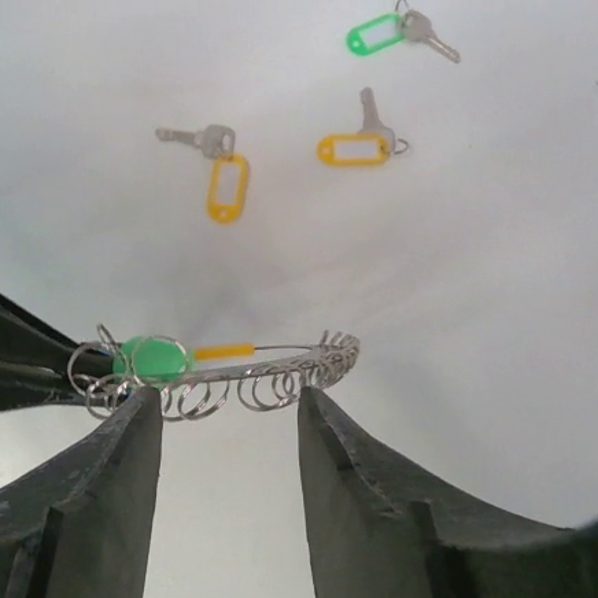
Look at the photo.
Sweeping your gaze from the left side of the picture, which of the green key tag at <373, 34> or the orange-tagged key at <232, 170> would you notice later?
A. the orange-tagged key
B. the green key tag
B
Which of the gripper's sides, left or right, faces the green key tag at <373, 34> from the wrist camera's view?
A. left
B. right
B
